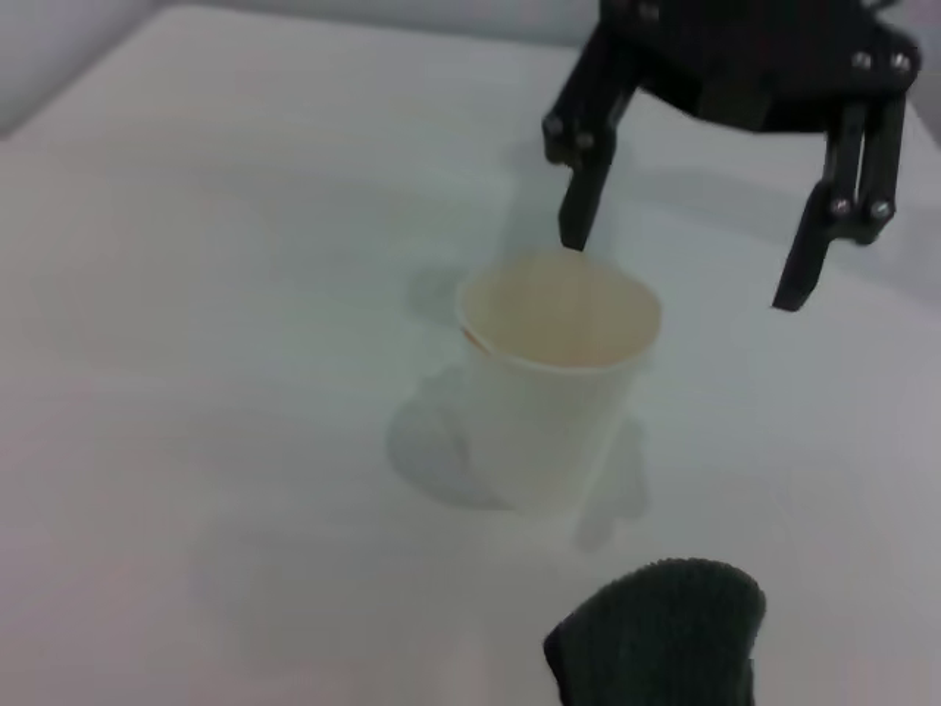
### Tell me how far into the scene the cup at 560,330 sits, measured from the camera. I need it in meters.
0.339 meters

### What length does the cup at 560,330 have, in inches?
3.8 inches

